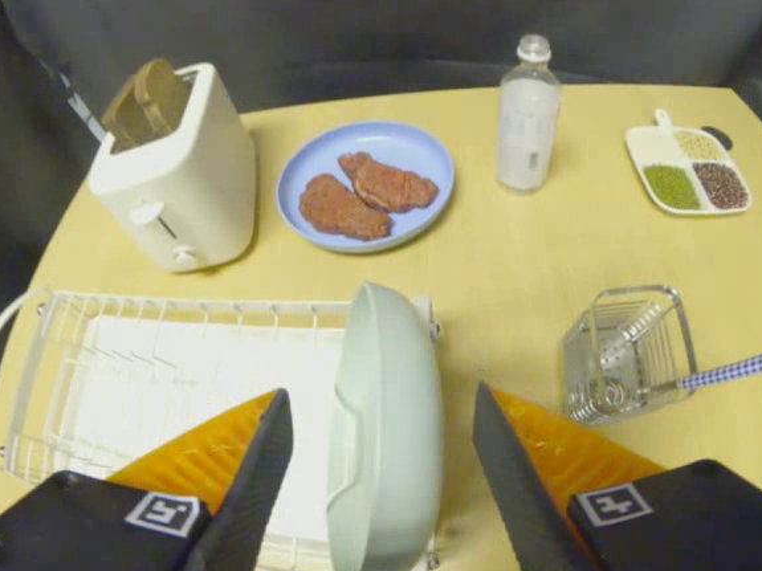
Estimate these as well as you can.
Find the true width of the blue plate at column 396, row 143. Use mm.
Something like 210 mm.
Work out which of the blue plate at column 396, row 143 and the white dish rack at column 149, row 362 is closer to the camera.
The white dish rack.
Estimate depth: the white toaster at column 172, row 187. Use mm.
368 mm from the camera.
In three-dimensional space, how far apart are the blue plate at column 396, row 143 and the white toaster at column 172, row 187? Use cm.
Around 29.0 cm.
